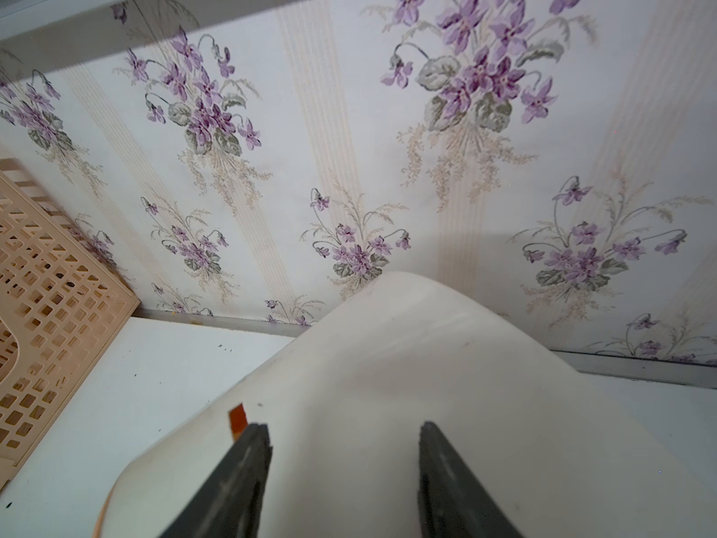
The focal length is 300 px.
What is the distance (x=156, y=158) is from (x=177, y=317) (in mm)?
298

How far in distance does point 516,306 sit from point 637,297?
0.338 ft

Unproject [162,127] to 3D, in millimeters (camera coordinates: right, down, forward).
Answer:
(-193, -129, 281)

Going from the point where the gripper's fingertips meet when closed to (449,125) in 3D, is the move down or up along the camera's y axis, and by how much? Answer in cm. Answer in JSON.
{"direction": "up", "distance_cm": 15.2}

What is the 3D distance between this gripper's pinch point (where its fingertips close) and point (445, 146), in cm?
22.1

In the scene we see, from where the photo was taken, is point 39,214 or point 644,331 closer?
point 644,331

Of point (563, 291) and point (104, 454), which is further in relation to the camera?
point (104, 454)

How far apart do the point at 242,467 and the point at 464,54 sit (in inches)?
9.52

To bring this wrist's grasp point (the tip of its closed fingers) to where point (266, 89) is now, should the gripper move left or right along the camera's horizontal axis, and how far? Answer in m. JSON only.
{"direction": "left", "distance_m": 0.069}

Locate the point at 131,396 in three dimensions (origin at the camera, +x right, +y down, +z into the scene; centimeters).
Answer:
(-32.4, 17.1, 40.6)

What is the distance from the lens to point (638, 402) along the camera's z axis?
1.049 feet

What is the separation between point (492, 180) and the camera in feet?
0.85

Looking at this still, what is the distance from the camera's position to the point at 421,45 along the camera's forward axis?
20.4cm

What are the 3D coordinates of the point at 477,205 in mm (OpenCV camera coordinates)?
(105, -53, 279)

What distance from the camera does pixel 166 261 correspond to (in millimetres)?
434

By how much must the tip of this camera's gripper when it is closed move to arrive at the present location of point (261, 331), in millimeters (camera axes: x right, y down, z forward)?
(-142, 38, 354)

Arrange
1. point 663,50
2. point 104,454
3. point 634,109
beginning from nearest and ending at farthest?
point 663,50
point 634,109
point 104,454

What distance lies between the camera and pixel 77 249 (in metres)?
0.42

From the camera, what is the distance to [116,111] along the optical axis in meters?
0.28

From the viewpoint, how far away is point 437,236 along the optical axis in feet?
1.02

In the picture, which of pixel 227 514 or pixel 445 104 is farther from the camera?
pixel 445 104

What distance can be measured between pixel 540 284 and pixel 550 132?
0.15 meters

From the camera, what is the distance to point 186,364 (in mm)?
427

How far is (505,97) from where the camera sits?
217mm

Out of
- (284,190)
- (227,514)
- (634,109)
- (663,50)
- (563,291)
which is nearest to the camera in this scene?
(227,514)

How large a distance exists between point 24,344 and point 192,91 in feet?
1.32

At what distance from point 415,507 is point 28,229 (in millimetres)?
546
